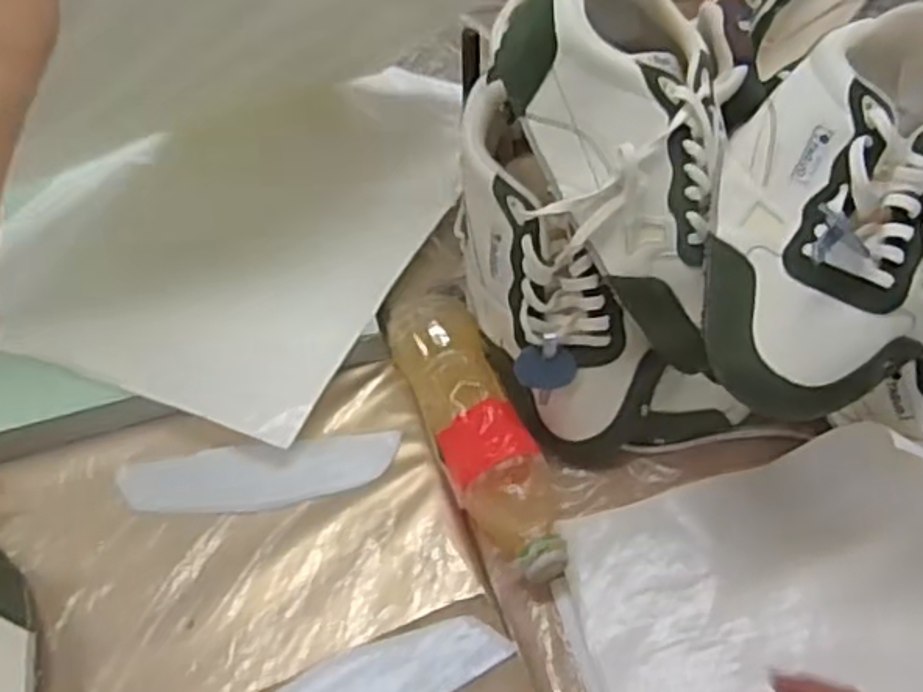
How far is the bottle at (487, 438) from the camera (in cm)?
59.2
